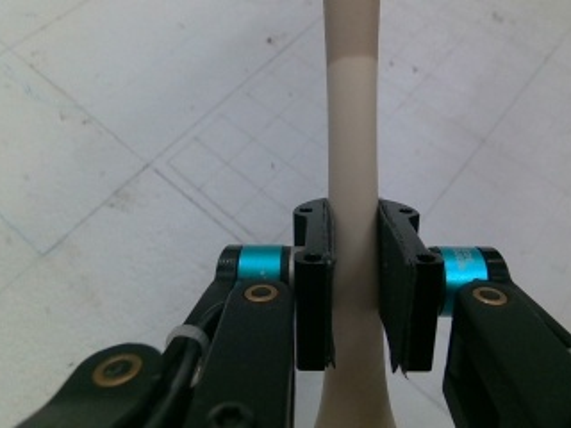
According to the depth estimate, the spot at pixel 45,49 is 239 mm from the camera.
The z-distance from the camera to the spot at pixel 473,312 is 61 mm.
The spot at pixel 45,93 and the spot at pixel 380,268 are 219 mm apart.
